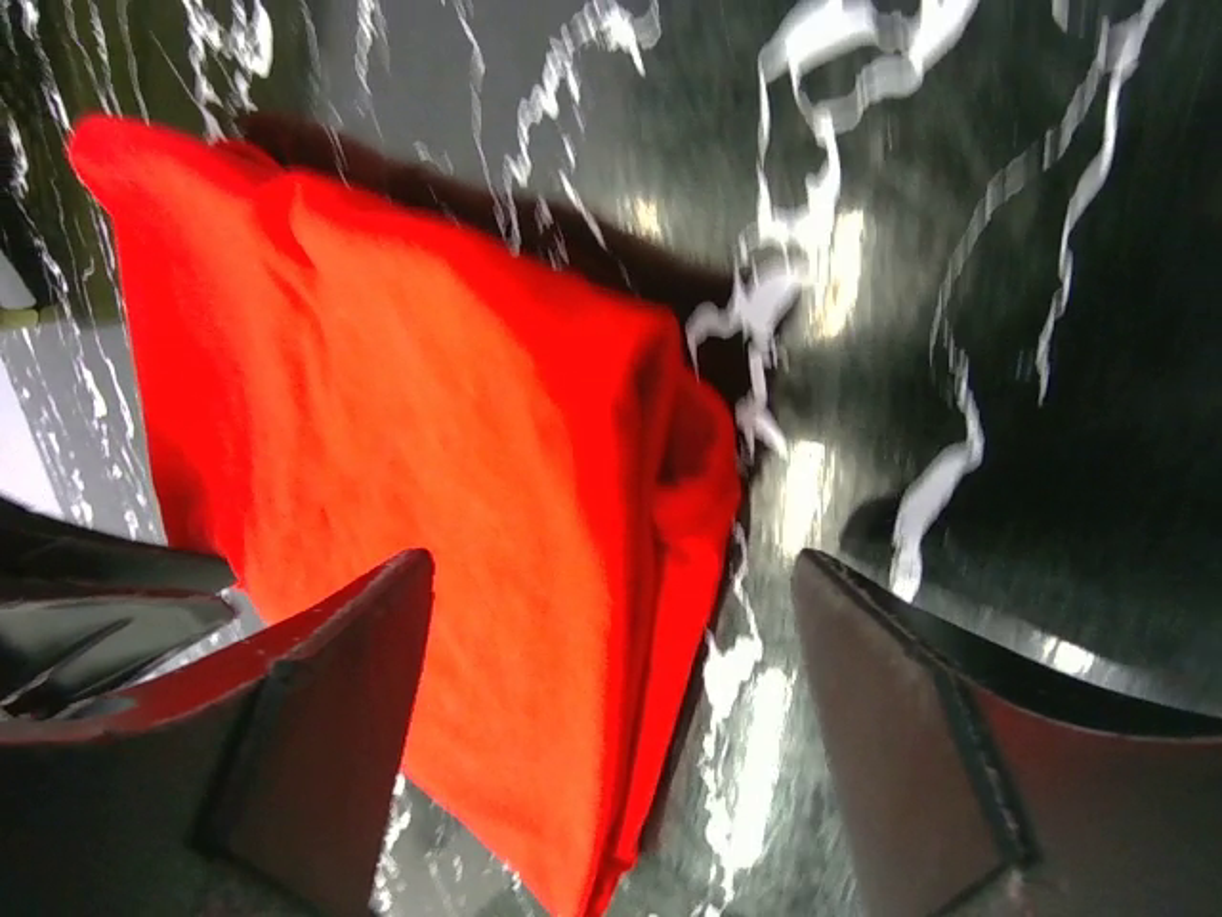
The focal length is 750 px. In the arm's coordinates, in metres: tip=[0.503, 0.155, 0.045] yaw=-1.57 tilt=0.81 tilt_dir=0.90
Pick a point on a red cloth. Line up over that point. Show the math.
Red cloth: at (371, 383)
Spot straight below the gripper: (644, 542)
Gap right in the picture ≈ -0.101 m
Gap up in the picture ≈ 0.015 m
Picture right, in the arm's axes = (cos(yaw), sin(yaw)) = (cos(-1.57), sin(-1.57)) = (0.001, -1.000)
Picture up, in the arm's axes = (-sin(yaw), cos(yaw)) = (1.000, 0.001)
Move = gap right * picture right + gap up * picture up = -0.101 * (0.001, -1.000) + 0.015 * (1.000, 0.001) = (0.015, 0.101) m
Goal = tip + move = (0.503, 0.155) + (0.015, 0.101) = (0.518, 0.256) m
Distance to move = sqrt(0.015^2 + 0.101^2) = 0.102 m
Lined up already (within 0.02 m)? 0.102 >= 0.02, so no
